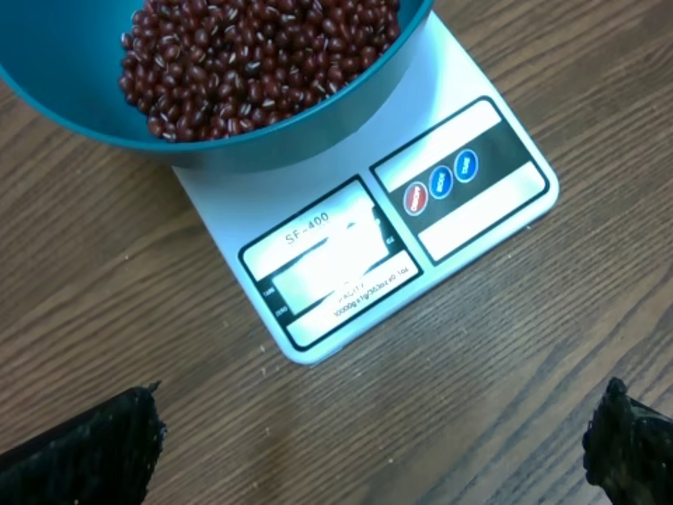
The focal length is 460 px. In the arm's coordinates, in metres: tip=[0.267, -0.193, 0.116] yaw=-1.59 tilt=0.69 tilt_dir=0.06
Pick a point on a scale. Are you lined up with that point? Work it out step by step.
Scale: pixel (345, 230)
Going straight down, the gripper lands at: (397, 386)
Gap right in the picture: about -0.023 m
Gap up in the picture: about 0.071 m
Picture right, in the arm's axes = (cos(yaw), sin(yaw)) = (cos(-1.59), sin(-1.59)) = (-0.019, -1.000)
Picture up, in the arm's axes = (-sin(yaw), cos(yaw)) = (1.000, -0.019)
Move = gap right * picture right + gap up * picture up = -0.023 * (-0.019, -1.000) + 0.071 * (1.000, -0.019) = (0.071, 0.022) m
Target = tip + move = (0.267, -0.193) + (0.071, 0.022) = (0.338, -0.171) m
Length of the move = sqrt(0.071^2 + 0.022^2) = 0.074 m
Lined up (within 0.02 m)? 0.074 >= 0.02, so no
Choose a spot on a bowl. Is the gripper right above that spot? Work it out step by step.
Bowl: pixel (49, 39)
Going straight down, the gripper lands at: (397, 386)
Gap right in the picture: about -0.133 m
Gap up in the picture: about 0.131 m
Picture right, in the arm's axes = (cos(yaw), sin(yaw)) = (cos(-1.59), sin(-1.59)) = (-0.019, -1.000)
Picture up, in the arm's axes = (-sin(yaw), cos(yaw)) = (1.000, -0.019)
Move = gap right * picture right + gap up * picture up = -0.133 * (-0.019, -1.000) + 0.131 * (1.000, -0.019) = (0.134, 0.131) m
Target = tip + move = (0.267, -0.193) + (0.134, 0.131) = (0.401, -0.062) m
Length of the move = sqrt(0.134^2 + 0.131^2) = 0.187 m
Lined up (within 0.02 m)? 0.187 >= 0.02, so no
